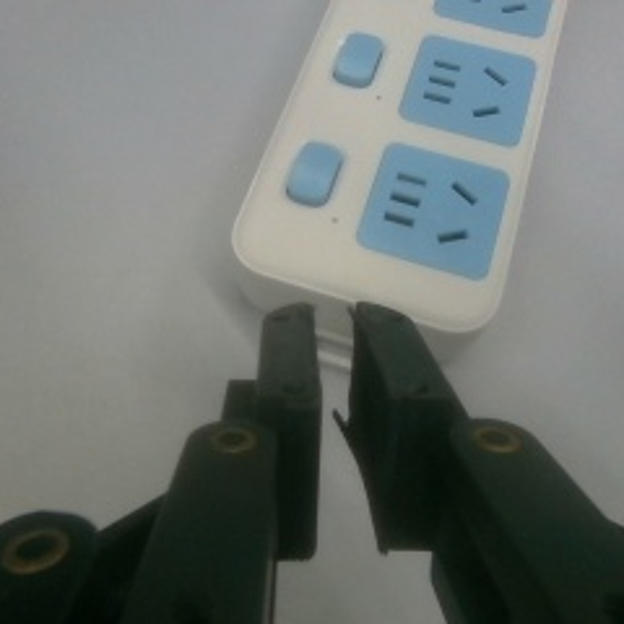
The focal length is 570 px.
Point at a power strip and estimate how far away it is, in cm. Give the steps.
Position in the image: (380, 214)
Opposite edges: (271, 142), (523, 198)
Size in pixels = √((523 - 271)² + (198 - 142)²) = 258 px
Actual size ≈ 7.0 cm
Depth = focal length × actual size / size in pixels = 570 × 7.0 / 258 = 15.5 cm
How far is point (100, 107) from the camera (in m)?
0.201
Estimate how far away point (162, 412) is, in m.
0.161
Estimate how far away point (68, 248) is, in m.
0.180
